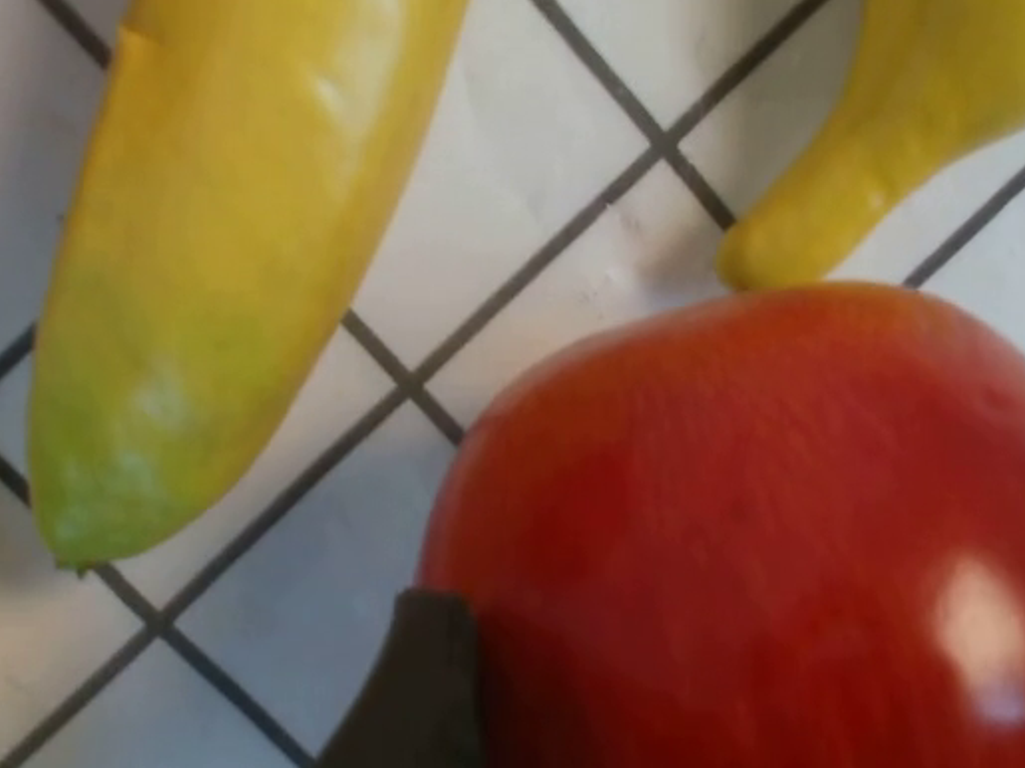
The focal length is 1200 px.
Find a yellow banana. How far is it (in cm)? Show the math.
Location: (281, 68)
Endpoints: (79, 192), (358, 279)
Size in the image = √((358 - 79)² + (279 - 192)²) = 292 px
True size ≈ 3.3 cm
Depth = focal length × true size / size in the image = 1200 × 3.3 / 292 = 13.6 cm
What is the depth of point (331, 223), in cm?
13.4
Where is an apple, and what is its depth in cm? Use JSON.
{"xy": [731, 536], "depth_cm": 9.4}
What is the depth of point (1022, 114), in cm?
14.6
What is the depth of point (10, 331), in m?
0.162
